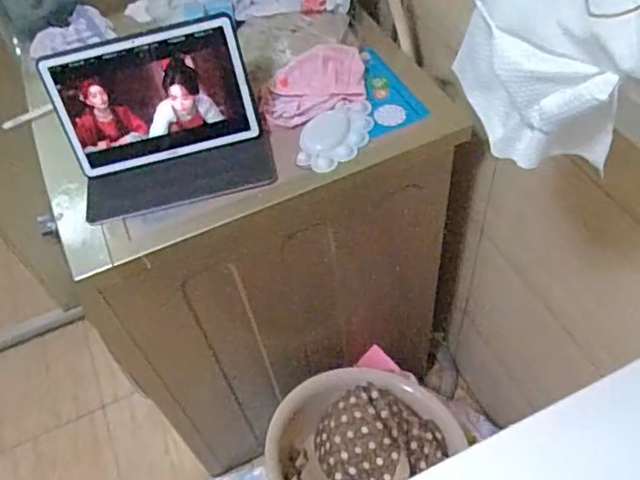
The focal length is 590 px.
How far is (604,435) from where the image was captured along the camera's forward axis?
0.594 m

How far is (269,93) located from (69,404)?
44.16 inches

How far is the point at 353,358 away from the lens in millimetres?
1222

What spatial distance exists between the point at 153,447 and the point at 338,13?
110.2cm

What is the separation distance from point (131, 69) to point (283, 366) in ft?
2.062

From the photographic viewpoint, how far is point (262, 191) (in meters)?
0.831

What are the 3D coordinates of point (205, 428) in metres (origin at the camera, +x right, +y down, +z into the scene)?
(-0.237, 0.390, 1.224)

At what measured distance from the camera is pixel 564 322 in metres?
0.959

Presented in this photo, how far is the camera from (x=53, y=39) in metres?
1.068

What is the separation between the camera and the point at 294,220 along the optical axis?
34.23 inches

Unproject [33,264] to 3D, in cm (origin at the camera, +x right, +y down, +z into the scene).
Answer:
(-91.6, 7.8, 189.1)

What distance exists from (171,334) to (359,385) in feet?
1.154

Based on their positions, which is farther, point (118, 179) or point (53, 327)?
point (53, 327)

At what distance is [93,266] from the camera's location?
762mm

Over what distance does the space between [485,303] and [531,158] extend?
0.833 meters

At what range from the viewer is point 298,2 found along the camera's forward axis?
38.81 inches

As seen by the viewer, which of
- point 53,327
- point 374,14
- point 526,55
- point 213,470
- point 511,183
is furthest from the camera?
point 53,327

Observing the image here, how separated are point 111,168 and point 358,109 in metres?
0.371

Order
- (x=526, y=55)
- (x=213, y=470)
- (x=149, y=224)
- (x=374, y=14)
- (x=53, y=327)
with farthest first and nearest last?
(x=53, y=327) > (x=213, y=470) > (x=374, y=14) > (x=149, y=224) > (x=526, y=55)

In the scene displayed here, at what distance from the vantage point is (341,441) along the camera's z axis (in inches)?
39.48

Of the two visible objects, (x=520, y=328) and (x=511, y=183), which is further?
(x=520, y=328)

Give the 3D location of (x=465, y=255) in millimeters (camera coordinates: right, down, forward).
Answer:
(296, 31, 1202)

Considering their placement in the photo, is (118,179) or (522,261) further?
(522,261)
